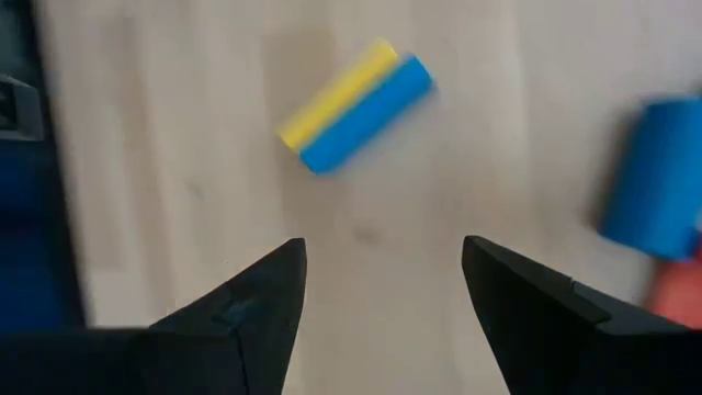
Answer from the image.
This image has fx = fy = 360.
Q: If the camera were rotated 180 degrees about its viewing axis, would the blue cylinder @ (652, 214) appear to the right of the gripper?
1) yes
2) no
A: 2) no
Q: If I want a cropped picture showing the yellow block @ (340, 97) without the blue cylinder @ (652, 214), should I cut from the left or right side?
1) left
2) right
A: 2) right
